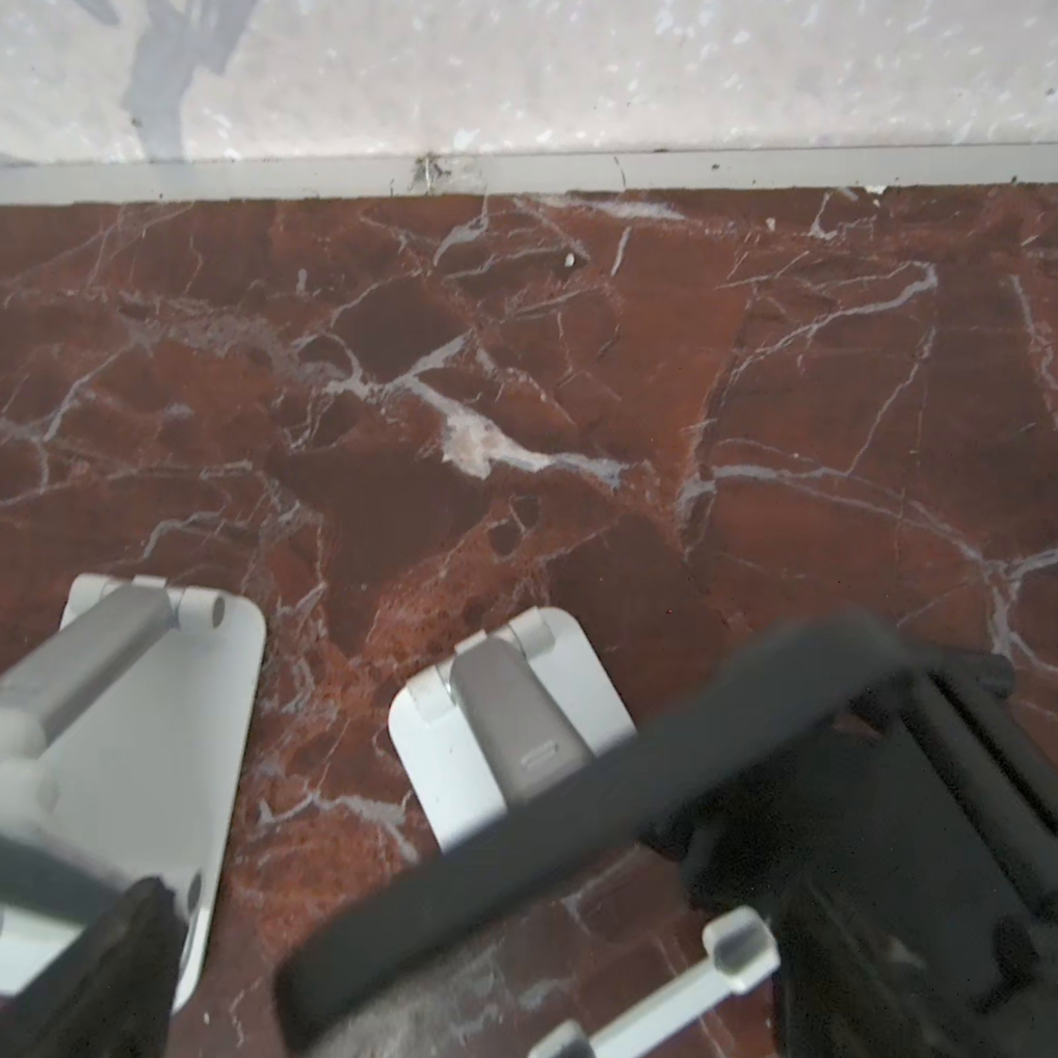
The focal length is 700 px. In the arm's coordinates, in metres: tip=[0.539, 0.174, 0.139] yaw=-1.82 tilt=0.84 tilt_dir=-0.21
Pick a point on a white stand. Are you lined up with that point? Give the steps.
White stand: at (93, 755)
Going straight down, the gripper lands at: (494, 854)
Offset right in the image ≈ -0.122 m
Offset up in the image ≈ 0.025 m
Image right, in the arm's axes = (cos(yaw), sin(yaw)) = (cos(-1.82), sin(-1.82)) = (-0.247, -0.969)
Image up, in the arm's axes = (-sin(yaw), cos(yaw)) = (0.969, -0.247)
Move = offset right * image right + offset up * image up = -0.122 * (-0.247, -0.969) + 0.025 * (0.969, -0.247) = (0.054, 0.112) m
New position = tip + move = (0.539, 0.174) + (0.054, 0.112) = (0.593, 0.286) m
Distance to move = sqrt(0.054^2 + 0.112^2) = 0.124 m
Lined up (within 0.02 m)? 0.124 >= 0.02, so no
